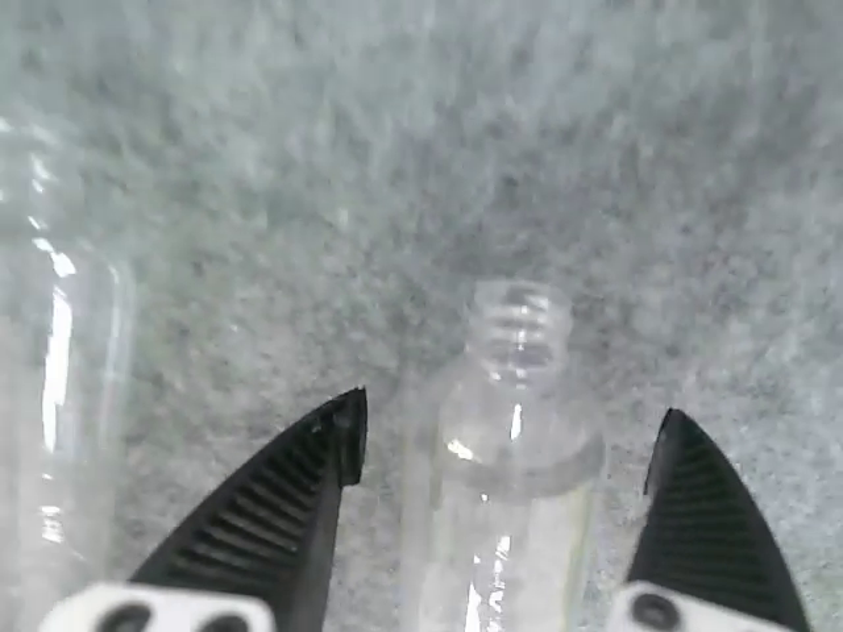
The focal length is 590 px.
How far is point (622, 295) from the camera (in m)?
0.133
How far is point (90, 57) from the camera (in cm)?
11.3
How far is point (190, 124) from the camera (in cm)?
11.7
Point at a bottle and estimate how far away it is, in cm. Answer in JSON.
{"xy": [505, 454], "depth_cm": 14.7}
